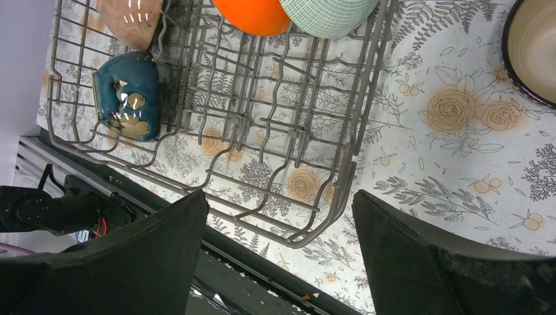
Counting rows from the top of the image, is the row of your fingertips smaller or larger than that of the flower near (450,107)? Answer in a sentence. The row number is larger for the fingertips.
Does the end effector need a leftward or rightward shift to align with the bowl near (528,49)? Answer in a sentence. Aligning the TCP with the bowl near (528,49) requires a shift to the right.
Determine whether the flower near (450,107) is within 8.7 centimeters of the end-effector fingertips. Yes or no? no
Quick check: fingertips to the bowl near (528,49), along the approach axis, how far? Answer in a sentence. In the pointing direction, the distance still to close between the jaws and the bowl near (528,49) is 14.2 centimeters.
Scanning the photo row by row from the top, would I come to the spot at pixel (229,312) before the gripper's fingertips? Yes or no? No.
